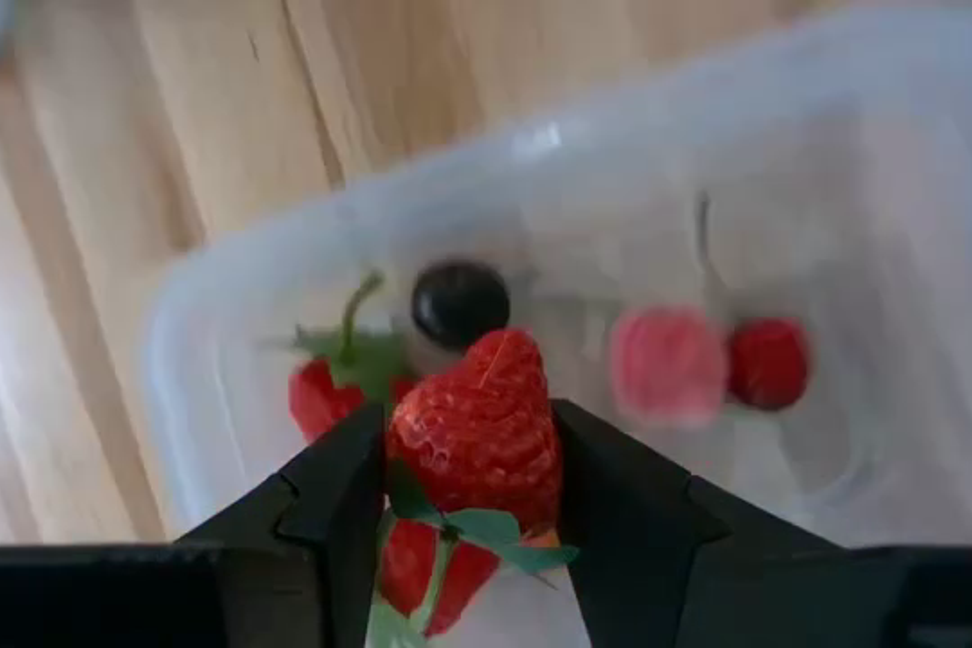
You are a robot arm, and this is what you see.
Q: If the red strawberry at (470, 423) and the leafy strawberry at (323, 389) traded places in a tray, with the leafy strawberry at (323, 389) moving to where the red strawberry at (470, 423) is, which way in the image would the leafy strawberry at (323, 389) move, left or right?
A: Right.
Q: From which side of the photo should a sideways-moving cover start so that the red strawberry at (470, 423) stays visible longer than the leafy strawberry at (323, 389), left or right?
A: Left.
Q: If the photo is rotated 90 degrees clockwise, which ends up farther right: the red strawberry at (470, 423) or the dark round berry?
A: The dark round berry.
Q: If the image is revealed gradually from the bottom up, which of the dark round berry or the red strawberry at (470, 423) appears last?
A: The dark round berry.
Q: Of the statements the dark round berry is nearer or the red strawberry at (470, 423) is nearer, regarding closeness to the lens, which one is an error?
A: The dark round berry is nearer.
